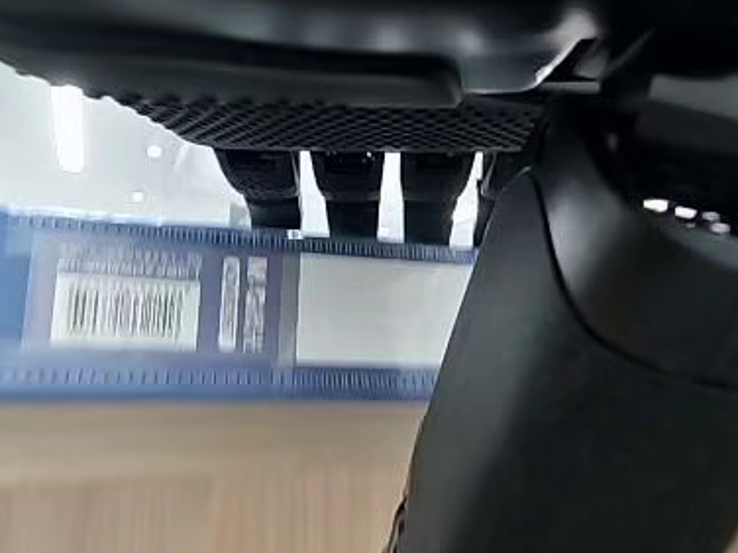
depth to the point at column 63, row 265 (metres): 0.101
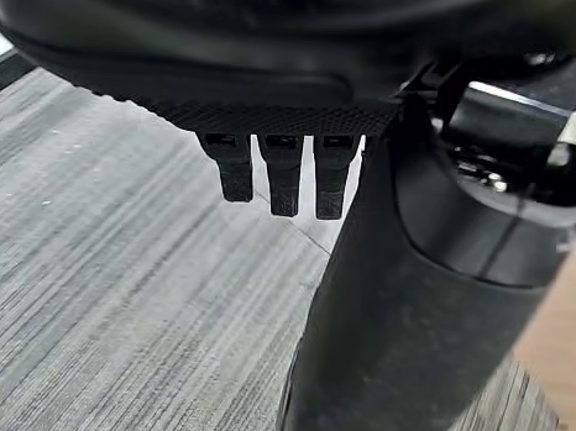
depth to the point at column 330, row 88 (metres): 0.059
